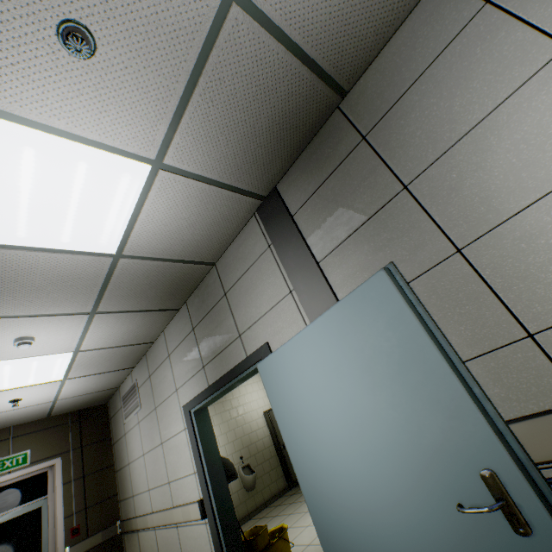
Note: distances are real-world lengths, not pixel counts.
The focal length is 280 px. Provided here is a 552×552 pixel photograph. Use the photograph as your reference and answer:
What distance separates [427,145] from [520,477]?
5.31ft

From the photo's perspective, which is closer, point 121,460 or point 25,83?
point 25,83

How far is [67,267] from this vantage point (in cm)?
230

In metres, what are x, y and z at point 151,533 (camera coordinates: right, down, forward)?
(-1.84, 3.79, 4.07)

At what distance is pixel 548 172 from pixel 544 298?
56cm

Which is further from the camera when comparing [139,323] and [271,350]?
[139,323]

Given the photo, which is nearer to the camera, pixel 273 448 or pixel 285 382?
pixel 285 382

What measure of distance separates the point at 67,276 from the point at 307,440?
93.4 inches

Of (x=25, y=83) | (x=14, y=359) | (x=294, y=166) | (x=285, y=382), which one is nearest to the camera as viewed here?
(x=25, y=83)

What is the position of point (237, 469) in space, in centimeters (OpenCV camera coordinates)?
(-94, 473, 674)

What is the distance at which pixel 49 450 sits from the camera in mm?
5016

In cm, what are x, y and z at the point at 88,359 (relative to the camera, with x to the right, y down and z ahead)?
(-263, 117, 386)

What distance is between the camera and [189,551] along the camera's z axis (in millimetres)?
3271

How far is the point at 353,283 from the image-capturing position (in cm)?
188

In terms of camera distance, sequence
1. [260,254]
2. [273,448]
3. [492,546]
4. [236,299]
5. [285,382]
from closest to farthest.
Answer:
[492,546] < [285,382] < [260,254] < [236,299] < [273,448]

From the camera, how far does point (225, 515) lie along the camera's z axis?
9.61 feet

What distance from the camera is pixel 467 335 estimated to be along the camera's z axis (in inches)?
55.3

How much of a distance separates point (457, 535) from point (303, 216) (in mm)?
2005

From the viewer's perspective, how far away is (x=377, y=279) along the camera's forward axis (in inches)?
60.4

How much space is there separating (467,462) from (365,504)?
28.2 inches

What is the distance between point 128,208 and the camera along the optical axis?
205cm

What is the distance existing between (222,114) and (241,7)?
0.52 m

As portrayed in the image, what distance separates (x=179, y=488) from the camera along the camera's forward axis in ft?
11.5
